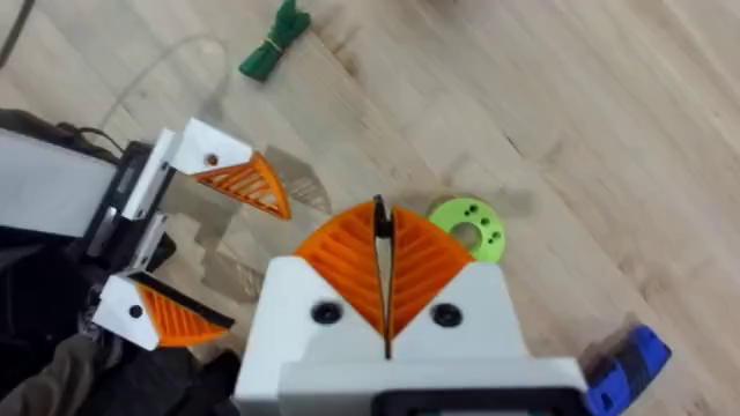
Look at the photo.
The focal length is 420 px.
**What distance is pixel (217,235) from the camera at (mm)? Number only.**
500

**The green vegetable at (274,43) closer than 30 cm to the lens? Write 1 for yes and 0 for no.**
0

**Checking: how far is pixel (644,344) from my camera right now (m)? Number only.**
0.448

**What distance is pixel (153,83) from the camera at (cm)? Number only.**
49.8

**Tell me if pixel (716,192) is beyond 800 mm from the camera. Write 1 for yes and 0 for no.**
0

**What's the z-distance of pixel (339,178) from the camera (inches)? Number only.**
19.3

